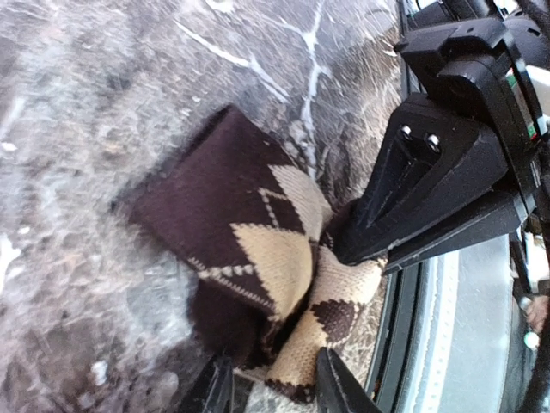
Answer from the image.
Input: Distance of the surface at (197, 57) from the lens?
Output: 12.2 cm
Input: Say the depth of the brown argyle sock seen at (250, 242).
Output: 9.1 cm
Input: Tell me how far into the scene the marble tabletop seen at (95, 113) sits, measured from the camera.
Output: 9.1 cm
Input: Does the surface at (379, 266) lie farther from the camera than the surface at (93, 400)?
Output: yes
Input: From the camera, how far is the surface at (320, 54)?
Output: 18.4 cm
